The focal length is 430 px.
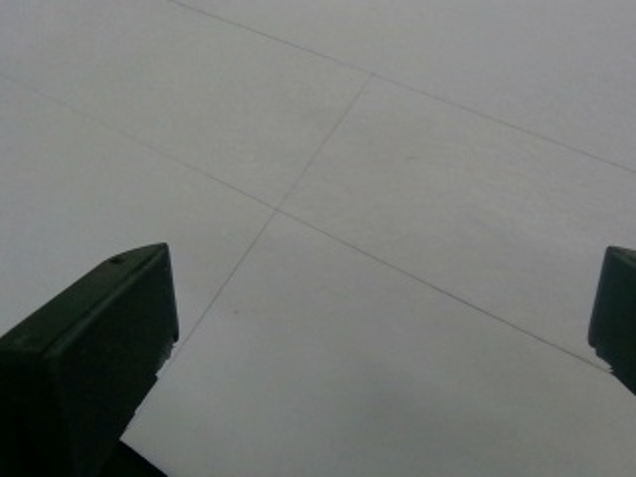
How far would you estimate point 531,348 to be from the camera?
16.2cm

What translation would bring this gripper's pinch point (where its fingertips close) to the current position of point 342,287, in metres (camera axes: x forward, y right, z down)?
(0.069, -0.004, 0.014)

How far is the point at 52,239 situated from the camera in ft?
0.669

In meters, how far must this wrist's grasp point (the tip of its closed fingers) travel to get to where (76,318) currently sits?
0.069

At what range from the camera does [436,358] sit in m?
0.164

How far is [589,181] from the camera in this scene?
18.9 cm

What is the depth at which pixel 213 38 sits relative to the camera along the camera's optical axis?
251 mm

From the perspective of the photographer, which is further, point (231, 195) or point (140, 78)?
point (140, 78)

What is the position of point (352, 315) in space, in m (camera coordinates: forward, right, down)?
(0.175, 0.014, 0.031)

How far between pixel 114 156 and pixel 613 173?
0.785ft

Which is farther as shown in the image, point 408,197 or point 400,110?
point 400,110

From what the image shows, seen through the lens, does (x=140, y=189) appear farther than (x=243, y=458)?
Yes

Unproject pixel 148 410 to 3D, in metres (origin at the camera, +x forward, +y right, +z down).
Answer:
(0.168, -0.064, 0.066)

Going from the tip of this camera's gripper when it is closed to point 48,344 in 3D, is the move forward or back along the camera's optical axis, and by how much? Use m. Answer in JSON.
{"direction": "back", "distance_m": 0.052}

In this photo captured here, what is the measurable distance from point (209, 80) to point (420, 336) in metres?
0.173

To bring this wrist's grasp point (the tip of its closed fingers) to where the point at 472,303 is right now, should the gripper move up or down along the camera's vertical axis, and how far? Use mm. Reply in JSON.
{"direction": "down", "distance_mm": 20}

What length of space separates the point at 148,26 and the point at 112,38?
2.2 cm

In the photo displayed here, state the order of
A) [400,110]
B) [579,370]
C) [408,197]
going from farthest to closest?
[400,110]
[408,197]
[579,370]

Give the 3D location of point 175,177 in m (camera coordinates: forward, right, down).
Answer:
(0.212, -0.068, -0.029)

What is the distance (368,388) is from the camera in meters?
0.162

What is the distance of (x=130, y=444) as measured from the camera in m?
0.163

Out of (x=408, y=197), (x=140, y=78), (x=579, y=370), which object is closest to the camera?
(x=579, y=370)

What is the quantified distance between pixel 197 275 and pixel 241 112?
0.090 m

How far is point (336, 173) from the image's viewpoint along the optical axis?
204 mm

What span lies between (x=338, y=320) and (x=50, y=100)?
20.0cm

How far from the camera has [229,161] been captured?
0.213 meters

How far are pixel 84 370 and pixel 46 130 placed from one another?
0.701 ft
